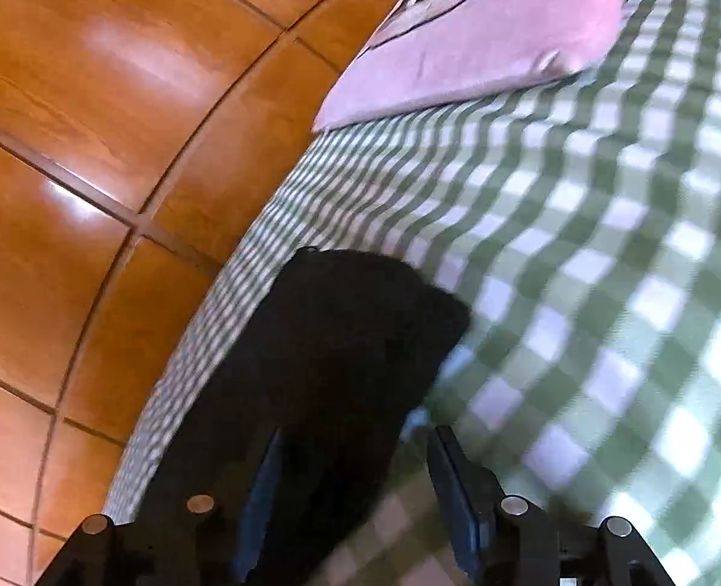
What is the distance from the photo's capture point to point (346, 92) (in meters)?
0.399

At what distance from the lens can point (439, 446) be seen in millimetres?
100

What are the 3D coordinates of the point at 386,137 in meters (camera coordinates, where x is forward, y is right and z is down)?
(0.335, 0.025, -0.151)

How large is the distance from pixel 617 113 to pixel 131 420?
791 millimetres

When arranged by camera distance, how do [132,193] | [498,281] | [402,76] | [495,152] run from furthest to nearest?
[132,193] > [402,76] > [495,152] > [498,281]

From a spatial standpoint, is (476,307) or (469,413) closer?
(469,413)

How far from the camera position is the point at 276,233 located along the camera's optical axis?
0.414 metres

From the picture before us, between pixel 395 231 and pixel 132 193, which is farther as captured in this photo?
pixel 132 193

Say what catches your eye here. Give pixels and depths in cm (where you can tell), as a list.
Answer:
- pants (333,361)
- checked cover (627,277): 10.4 cm

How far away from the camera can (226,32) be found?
485 mm

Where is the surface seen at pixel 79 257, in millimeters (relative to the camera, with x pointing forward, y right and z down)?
(476, -459, -72)

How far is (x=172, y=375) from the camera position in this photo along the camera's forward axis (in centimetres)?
48.3

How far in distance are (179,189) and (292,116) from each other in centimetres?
22.7

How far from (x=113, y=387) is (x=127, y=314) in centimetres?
14.6

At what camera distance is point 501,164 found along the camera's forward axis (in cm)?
18.9

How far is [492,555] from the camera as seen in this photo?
6.0cm

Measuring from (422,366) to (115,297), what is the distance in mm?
576

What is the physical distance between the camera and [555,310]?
12.2 cm
